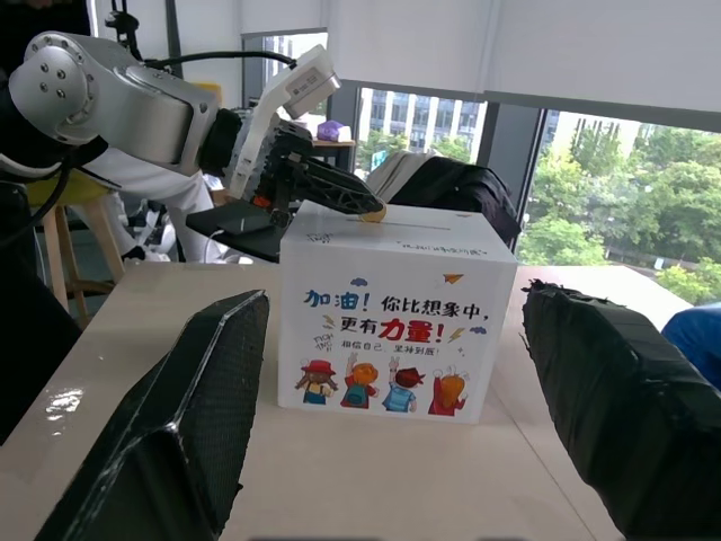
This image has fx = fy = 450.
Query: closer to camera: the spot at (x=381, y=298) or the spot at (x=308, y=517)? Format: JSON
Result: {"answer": "spot at (x=308, y=517)"}
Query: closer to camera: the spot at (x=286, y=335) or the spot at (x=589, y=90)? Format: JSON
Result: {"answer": "spot at (x=286, y=335)"}
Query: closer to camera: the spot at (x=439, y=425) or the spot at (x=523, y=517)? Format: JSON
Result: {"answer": "spot at (x=523, y=517)"}
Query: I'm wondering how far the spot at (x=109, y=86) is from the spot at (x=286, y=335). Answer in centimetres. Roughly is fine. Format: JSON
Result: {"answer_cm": 20}
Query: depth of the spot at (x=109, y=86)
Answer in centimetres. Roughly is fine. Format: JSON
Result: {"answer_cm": 28}
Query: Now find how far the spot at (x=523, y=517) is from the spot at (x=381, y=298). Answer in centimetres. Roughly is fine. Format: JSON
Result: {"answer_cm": 17}
